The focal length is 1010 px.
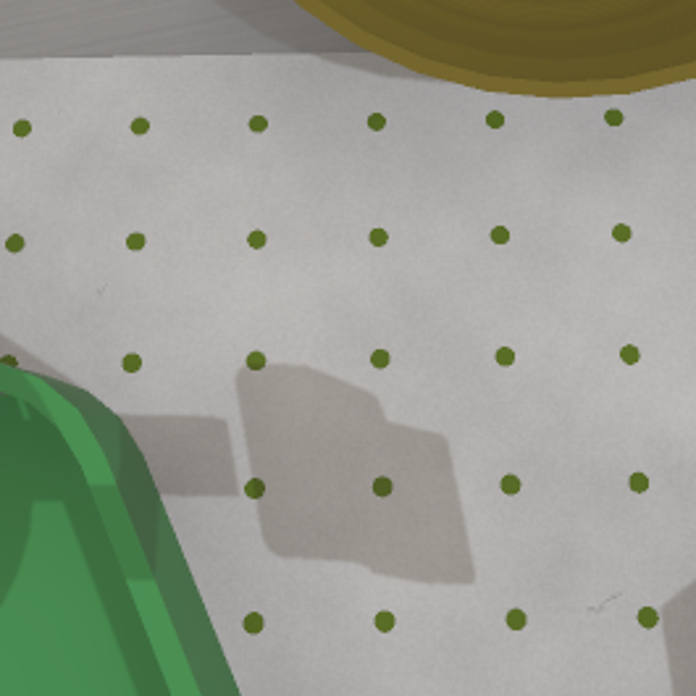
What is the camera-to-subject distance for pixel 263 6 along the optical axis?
0.204 m

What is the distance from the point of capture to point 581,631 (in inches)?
7.30

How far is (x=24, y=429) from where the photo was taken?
19.0 cm

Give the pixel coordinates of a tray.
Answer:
(14, 678)

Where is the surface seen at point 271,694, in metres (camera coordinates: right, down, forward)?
(-0.013, 0.061, 0.186)

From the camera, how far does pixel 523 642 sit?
185 mm

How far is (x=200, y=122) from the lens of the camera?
0.199 metres

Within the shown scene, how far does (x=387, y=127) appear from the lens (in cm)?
19.8

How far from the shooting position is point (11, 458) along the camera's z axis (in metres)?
0.190

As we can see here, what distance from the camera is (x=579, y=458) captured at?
18.9 centimetres
